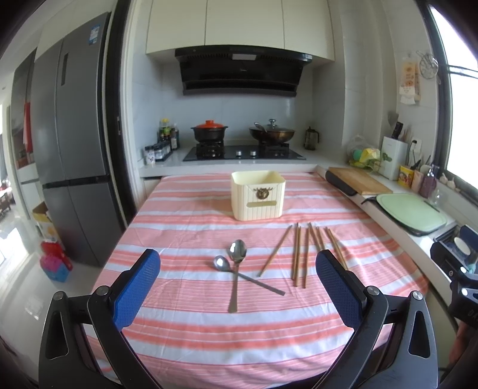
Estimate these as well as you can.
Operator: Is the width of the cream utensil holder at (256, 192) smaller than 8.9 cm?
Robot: No
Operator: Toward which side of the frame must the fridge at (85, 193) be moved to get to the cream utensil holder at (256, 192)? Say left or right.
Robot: Right
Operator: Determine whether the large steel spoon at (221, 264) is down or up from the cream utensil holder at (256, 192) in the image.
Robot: Down
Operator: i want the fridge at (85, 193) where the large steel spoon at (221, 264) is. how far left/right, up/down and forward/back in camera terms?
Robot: Right 94.0 cm, down 17.7 cm, back 49.1 cm
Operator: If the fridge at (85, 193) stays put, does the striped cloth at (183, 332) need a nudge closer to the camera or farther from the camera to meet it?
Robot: Farther
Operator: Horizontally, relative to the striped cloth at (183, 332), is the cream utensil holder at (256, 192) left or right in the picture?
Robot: Right
